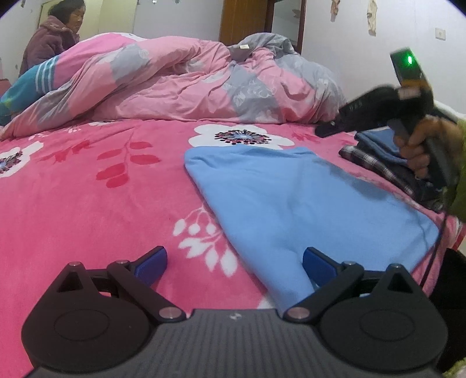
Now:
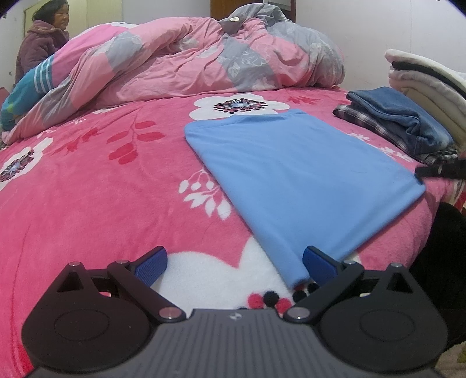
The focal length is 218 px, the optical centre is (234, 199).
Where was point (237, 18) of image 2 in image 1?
[247, 46]
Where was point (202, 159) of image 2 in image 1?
[203, 194]
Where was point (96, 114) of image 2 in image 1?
[91, 126]
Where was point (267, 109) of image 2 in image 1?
[272, 143]
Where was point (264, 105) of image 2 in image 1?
[267, 139]
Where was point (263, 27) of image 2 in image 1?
[271, 57]
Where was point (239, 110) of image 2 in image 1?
[242, 142]
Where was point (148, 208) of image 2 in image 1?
[135, 249]
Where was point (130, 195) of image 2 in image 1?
[115, 229]
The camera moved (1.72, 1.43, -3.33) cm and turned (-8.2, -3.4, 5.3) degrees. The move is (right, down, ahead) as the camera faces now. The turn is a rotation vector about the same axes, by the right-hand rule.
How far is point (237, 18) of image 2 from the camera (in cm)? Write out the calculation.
In image 1: (247, 46)
Lens distortion: too large to triangulate
Estimated depth ≈ 67.5 cm
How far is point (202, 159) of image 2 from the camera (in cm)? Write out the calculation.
In image 1: (203, 194)
Lens distortion: small
Without the rotation = (203, 194) rotated by (8.2, 3.4, -5.3) degrees = (214, 165)
Parallax in x = 214 - 202 = 12 px
Pixels from centre = 214 - 234 = -20 px
Depth = (focal length · move right - pixels from centre · move ahead) / parallax = (218 · 1.72 - (-20) · (-3.33)) / 12 = (374.96 - 66.6) / 12 = 308.36 / 12 = 25.7 cm
